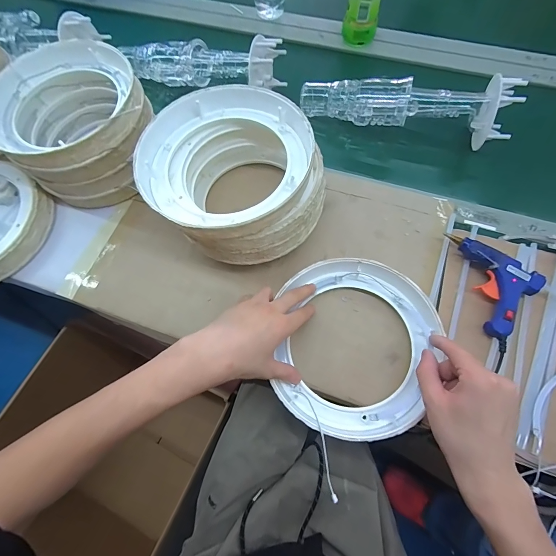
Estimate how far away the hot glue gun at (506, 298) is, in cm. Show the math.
Opposite edges: (447, 233), (497, 373)
Physical size ≈ 19.4 cm
Size in pixels = √((497 - 447)² + (373 - 233)²) = 149 px
Focal length ≈ 310 px
Depth = focal length · physical size / size in pixels = 310 · 19.4 / 149 = 40.4 cm
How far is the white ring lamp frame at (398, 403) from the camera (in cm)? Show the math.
Opposite edges: (357, 258), (357, 441)
Physical size ≈ 22.8 cm
Size in pixels = 441 - 258 = 183 px
Depth = focal length · physical size / size in pixels = 310 · 22.8 / 183 = 38.6 cm
